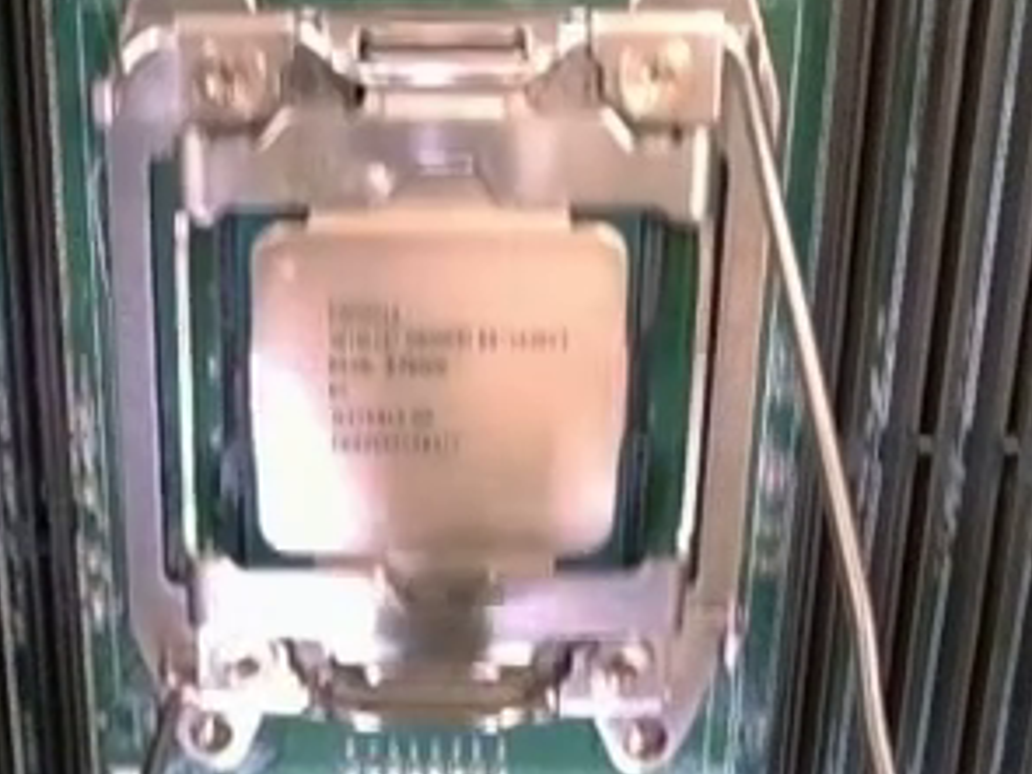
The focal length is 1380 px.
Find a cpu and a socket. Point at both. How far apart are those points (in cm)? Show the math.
Cpu: pixel (421, 383), depth ≈ 15.6 cm
Socket: pixel (159, 467), depth ≈ 16.8 cm
Gap across the image ≈ 3.2 cm
Depth gap = 16.8 - 15.6 = 1.2 cm
Total distance = √(gap across the image² + depth gap²) = √(3.2² + 1.2²) = 3.4 cm
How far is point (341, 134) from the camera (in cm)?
15.0
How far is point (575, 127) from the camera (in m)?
0.15
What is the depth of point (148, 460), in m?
0.17
